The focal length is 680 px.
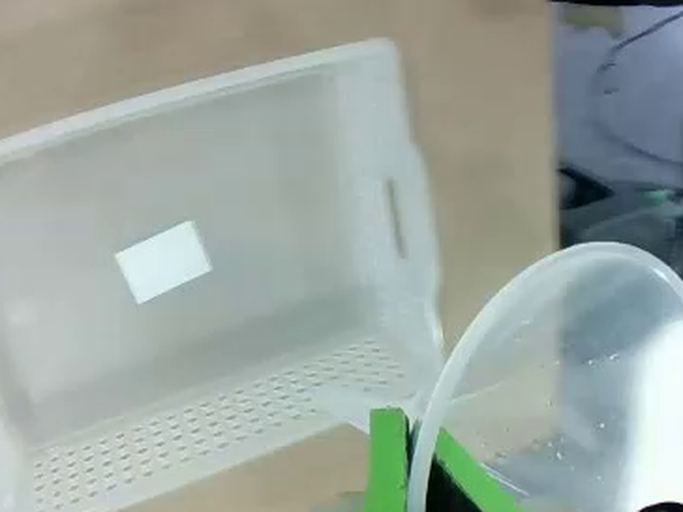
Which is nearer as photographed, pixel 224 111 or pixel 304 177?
pixel 224 111

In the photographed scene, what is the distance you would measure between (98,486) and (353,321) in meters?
0.205

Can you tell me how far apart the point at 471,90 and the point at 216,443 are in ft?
0.940

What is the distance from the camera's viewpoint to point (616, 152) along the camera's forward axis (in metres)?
1.696

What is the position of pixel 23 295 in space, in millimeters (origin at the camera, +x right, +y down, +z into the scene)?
(-193, 22, 384)

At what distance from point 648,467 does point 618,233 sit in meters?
1.044

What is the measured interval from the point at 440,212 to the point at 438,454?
13.92 inches

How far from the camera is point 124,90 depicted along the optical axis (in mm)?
375

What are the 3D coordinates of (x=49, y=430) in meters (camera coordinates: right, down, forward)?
(-0.191, 0.111, 0.409)

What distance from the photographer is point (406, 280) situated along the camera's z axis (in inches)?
16.59

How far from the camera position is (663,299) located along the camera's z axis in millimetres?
177

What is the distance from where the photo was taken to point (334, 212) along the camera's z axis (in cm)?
44.5

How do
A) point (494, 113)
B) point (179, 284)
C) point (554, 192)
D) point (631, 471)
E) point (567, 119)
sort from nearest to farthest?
point (631, 471) → point (179, 284) → point (494, 113) → point (554, 192) → point (567, 119)

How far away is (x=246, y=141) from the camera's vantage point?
0.411 meters

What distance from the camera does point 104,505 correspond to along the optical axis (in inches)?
14.16

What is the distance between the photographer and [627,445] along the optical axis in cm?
19.8

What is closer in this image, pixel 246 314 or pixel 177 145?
pixel 177 145

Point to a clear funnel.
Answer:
[573, 436]
